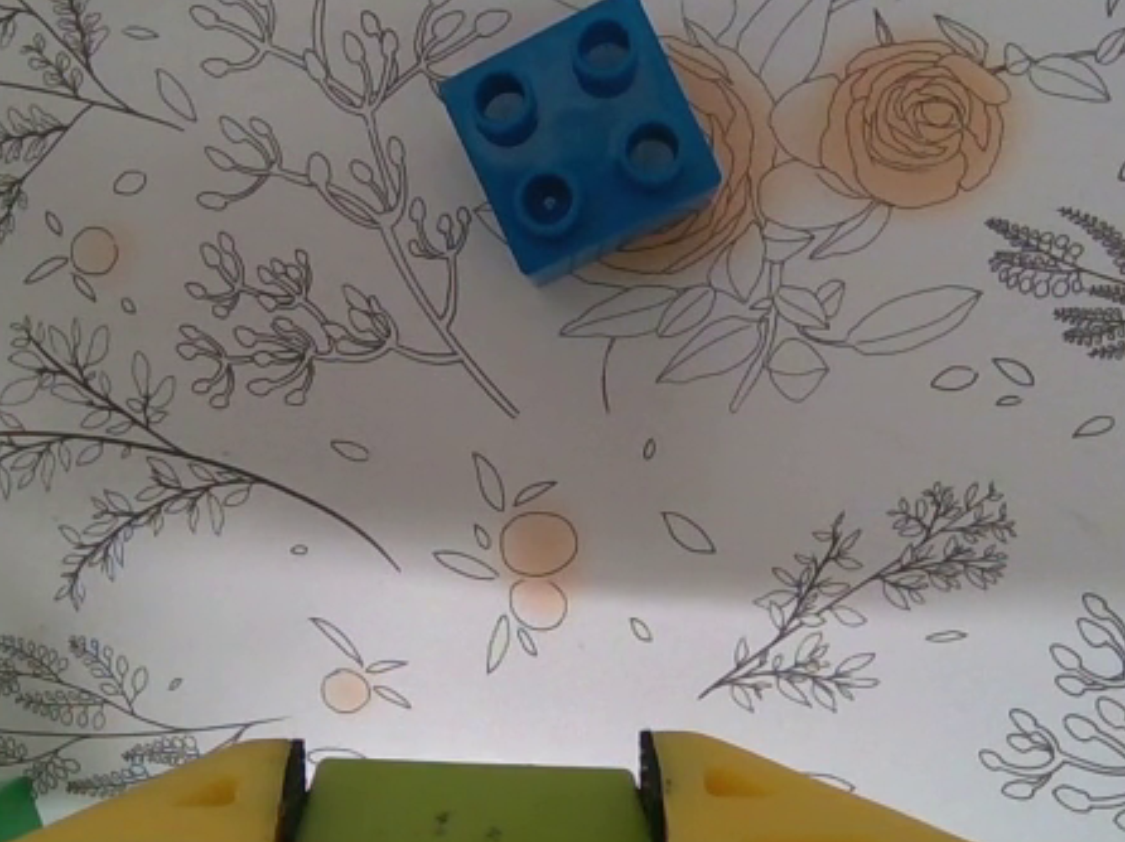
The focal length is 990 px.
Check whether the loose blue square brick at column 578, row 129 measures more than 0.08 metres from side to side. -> No
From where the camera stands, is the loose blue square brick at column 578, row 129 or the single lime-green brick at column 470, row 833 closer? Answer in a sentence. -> Of the loose blue square brick at column 578, row 129 and the single lime-green brick at column 470, row 833, the one in front from the camera's view is the single lime-green brick.
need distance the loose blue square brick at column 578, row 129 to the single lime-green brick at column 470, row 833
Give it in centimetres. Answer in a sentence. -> A straight line from the loose blue square brick at column 578, row 129 to the single lime-green brick at column 470, row 833 would be 9.9 centimetres long.
